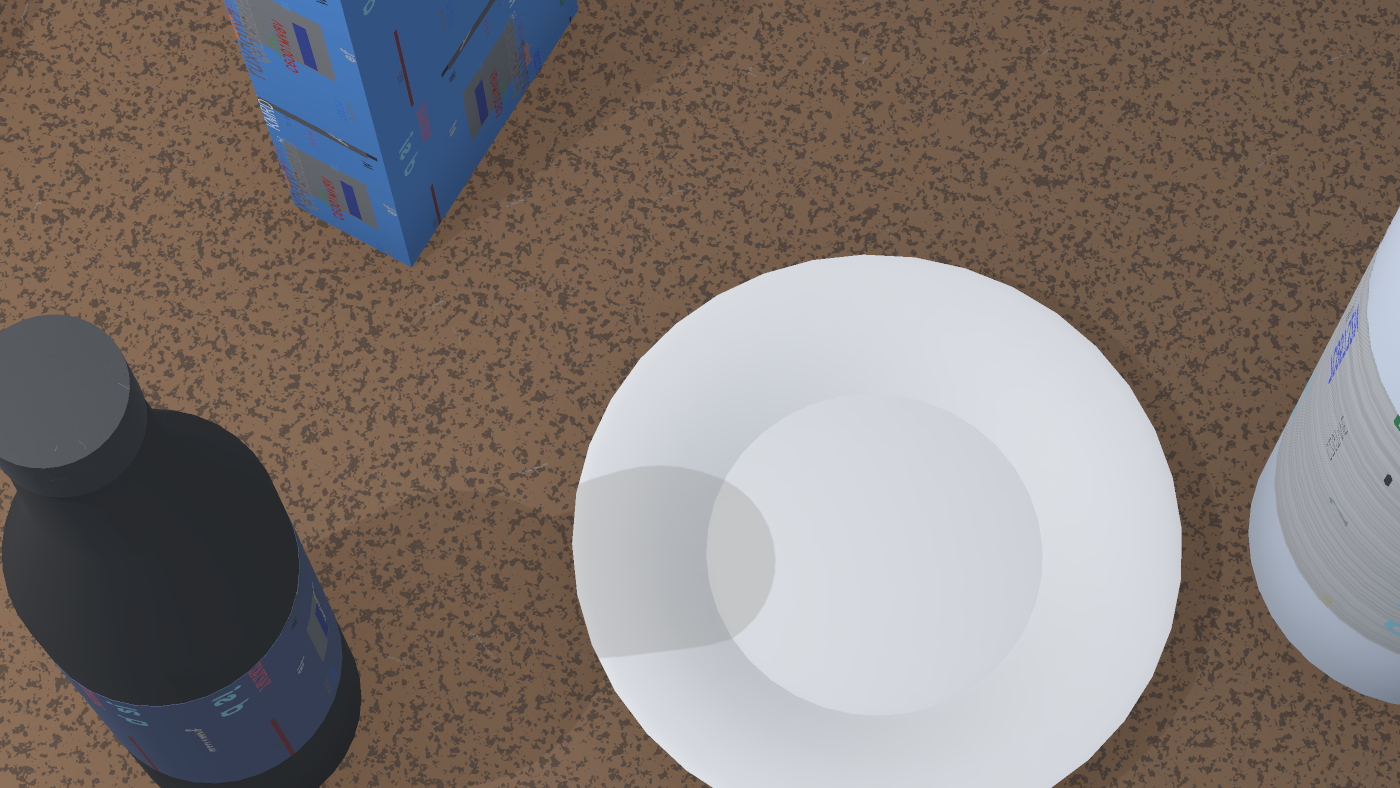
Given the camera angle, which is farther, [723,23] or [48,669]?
[723,23]

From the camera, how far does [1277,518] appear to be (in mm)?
734

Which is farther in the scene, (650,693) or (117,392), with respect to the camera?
(650,693)

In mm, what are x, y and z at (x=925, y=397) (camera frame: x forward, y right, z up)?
(782, 59, -1)

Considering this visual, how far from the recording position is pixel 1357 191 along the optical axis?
2.644 feet

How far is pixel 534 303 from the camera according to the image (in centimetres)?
79.8

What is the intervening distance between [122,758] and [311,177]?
157mm

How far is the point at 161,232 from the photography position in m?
0.806

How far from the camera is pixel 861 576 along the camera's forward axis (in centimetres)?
76.6

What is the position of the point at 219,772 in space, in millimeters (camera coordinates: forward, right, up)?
(703, -113, -89)

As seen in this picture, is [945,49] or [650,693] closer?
[650,693]

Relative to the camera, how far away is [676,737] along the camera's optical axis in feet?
2.424

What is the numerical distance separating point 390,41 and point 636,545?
0.148 metres

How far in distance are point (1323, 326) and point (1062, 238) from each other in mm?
73

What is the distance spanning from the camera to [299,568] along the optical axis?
0.653 meters

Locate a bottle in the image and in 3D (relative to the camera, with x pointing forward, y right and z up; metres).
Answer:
(165, 573), at (0.598, -0.107, -0.036)

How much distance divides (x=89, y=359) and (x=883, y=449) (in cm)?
28.3

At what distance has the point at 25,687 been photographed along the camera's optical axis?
763 mm
